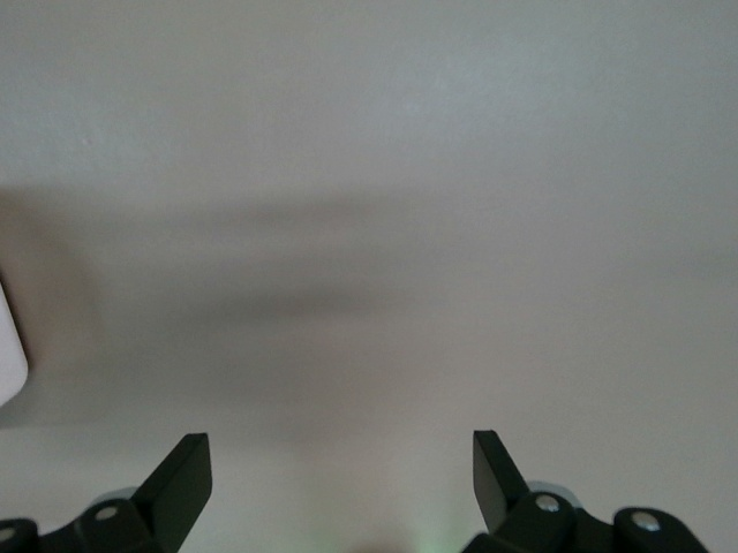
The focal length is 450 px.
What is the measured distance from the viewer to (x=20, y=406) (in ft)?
1.87

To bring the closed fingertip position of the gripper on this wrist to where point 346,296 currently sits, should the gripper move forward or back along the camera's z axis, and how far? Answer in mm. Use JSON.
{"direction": "forward", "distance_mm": 342}

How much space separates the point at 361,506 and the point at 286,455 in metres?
0.12

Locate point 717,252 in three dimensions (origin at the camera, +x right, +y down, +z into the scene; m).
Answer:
(0.369, -0.027, 0.471)

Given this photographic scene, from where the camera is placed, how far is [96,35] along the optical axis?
43.7 centimetres

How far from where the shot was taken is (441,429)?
0.55 meters

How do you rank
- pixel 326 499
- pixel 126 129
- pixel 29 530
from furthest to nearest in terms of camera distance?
pixel 326 499 → pixel 126 129 → pixel 29 530

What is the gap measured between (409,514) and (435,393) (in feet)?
0.62

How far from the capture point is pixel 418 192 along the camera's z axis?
468 millimetres

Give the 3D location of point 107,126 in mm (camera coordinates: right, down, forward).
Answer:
(-276, -159, 463)

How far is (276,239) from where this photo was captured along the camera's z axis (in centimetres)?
49.0

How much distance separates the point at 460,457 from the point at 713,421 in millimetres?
304

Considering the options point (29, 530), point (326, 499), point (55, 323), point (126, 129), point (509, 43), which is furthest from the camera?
point (326, 499)

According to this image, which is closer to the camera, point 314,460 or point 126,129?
point 126,129

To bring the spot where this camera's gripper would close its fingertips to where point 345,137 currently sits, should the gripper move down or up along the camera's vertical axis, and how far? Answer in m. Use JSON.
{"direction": "up", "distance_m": 0.203}

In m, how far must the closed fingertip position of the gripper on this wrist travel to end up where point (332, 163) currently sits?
0.35

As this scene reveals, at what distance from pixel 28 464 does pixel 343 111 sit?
0.62 meters

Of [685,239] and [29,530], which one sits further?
[685,239]

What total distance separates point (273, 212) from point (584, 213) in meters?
0.33

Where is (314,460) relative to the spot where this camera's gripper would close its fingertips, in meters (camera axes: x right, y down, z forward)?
(-0.064, 0.176, 0.412)

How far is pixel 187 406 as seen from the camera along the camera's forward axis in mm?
560

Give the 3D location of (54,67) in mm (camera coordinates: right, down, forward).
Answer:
(-321, -214, 447)

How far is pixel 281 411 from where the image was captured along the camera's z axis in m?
0.56

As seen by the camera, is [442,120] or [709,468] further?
[709,468]

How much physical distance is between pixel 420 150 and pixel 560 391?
327mm

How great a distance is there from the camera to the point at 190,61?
1.444ft

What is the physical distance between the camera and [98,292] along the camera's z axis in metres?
0.52
